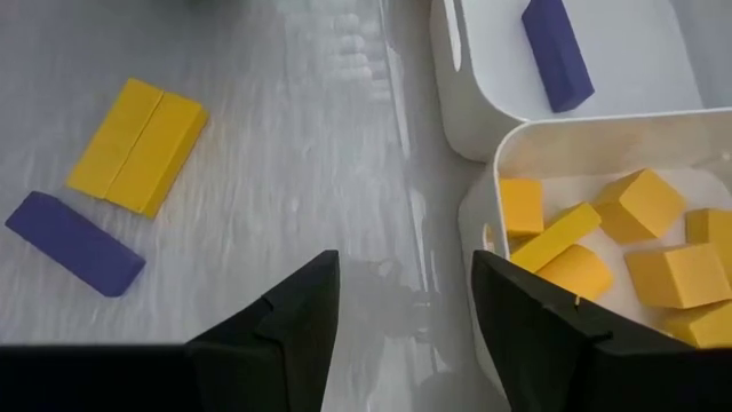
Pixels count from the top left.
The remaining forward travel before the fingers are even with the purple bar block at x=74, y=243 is 9.6 cm.
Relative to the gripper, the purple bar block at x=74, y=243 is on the left.
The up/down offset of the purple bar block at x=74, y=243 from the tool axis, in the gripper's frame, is 3.9 cm down.
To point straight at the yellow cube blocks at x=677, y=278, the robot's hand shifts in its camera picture down.
